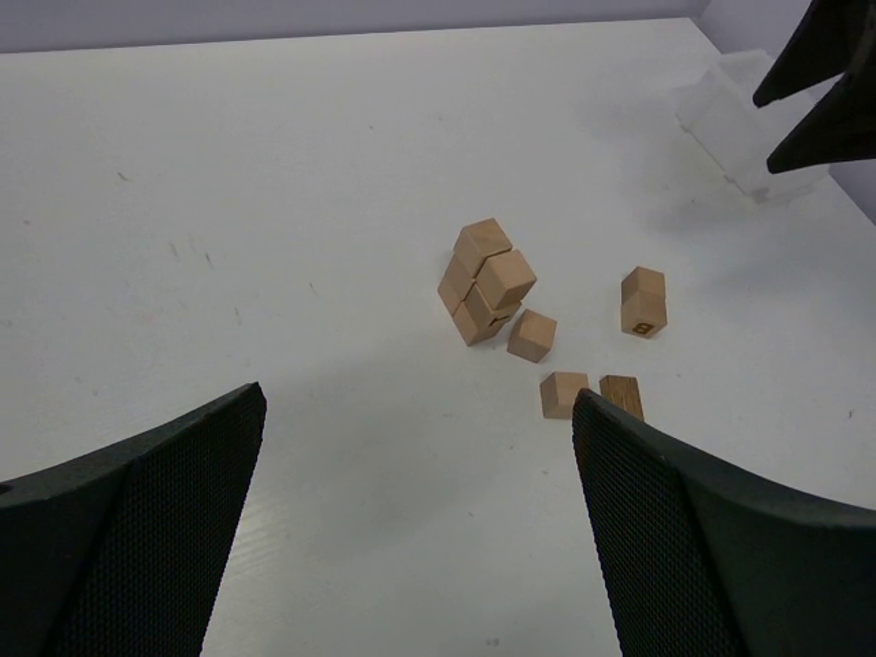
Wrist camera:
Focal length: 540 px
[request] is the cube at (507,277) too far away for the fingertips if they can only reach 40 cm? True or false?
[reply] False.
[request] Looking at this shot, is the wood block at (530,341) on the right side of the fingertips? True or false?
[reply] True.
